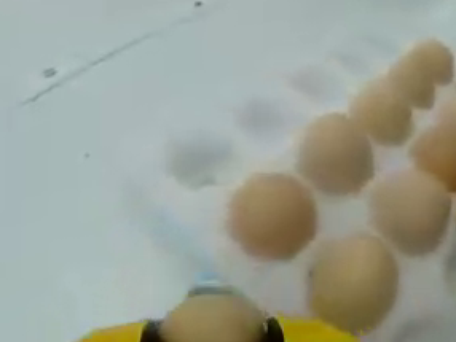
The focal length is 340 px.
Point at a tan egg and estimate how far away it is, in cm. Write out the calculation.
Location: (270, 220)
Edge pixels: (272, 174), (272, 258)
Size in pixels = 258 − 174 = 84 px
True size ≈ 3.9 cm
Depth = focal length × true size ÷ size in pixels = 340 × 3.9 ÷ 84 = 15.8 cm
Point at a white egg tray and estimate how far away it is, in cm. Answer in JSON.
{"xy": [447, 320], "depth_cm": 11.6}
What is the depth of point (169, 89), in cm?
28.6
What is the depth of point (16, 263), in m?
0.19
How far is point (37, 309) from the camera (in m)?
0.17
